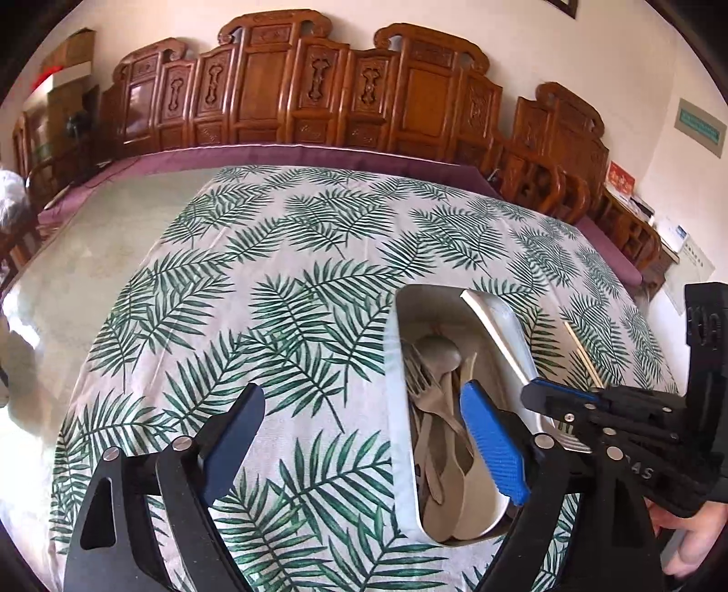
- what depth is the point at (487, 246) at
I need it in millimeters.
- about 426 mm
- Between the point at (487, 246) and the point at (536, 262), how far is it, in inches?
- about 4.0 in
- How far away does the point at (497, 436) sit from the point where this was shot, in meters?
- about 0.087 m
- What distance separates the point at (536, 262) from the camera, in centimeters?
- about 42.3 cm
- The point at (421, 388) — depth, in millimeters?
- about 224 mm
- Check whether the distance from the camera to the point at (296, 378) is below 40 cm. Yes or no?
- yes
